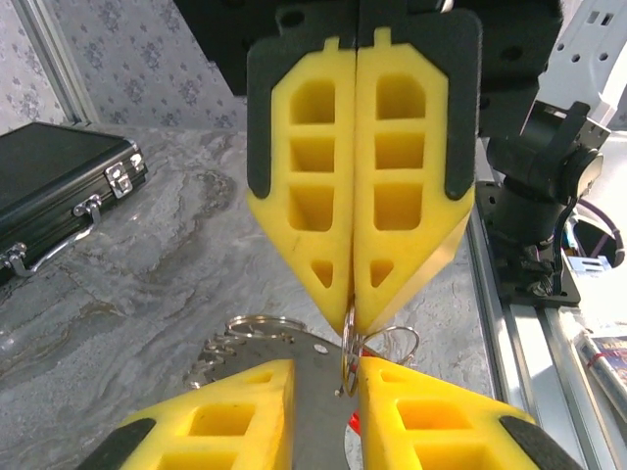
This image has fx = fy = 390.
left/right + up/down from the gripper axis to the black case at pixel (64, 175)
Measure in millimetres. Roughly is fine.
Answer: Left 289 mm, down 51 mm.
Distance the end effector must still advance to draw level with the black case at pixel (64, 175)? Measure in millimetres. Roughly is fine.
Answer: 340 mm.
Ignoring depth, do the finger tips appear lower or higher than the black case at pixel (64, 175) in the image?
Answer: Lower.
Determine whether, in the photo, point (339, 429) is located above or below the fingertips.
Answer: Below.
